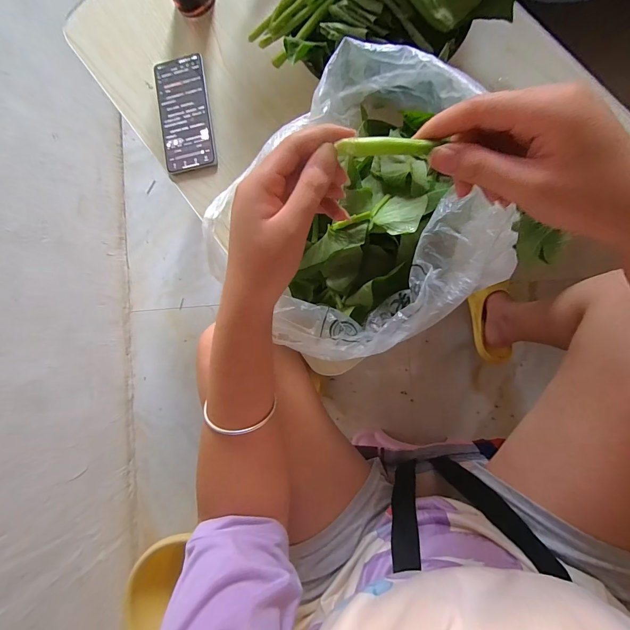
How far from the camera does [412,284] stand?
0.292m

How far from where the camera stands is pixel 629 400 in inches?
11.85

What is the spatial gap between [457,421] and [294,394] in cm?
58.8

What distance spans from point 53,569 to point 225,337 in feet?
2.601

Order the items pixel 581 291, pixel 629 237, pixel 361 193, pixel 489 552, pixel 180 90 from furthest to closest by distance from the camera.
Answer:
pixel 180 90
pixel 581 291
pixel 489 552
pixel 361 193
pixel 629 237

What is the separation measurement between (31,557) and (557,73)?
1128mm

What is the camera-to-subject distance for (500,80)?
1.360 feet

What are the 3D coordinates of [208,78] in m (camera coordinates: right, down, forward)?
(-0.152, -0.338, 0.472)

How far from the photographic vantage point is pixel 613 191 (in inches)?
6.63

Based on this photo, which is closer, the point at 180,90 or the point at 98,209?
the point at 180,90

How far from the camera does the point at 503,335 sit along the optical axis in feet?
2.222

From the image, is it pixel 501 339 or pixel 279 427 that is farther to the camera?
pixel 501 339

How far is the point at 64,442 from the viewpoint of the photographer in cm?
70.5

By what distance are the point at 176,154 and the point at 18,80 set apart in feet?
1.892

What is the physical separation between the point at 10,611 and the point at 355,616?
0.715 m

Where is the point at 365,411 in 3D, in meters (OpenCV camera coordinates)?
(0.128, 0.242, 0.834)

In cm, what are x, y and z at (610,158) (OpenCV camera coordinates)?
(14.6, -7.7, 16.3)

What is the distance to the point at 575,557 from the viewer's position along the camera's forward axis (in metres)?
0.348

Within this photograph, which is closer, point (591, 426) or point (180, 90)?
point (591, 426)

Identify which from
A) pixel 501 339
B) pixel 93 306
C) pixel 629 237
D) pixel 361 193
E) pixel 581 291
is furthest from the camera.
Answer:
pixel 93 306

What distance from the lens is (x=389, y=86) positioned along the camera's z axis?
12.55 inches

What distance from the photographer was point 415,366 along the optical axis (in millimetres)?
828

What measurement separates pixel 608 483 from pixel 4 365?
928 millimetres
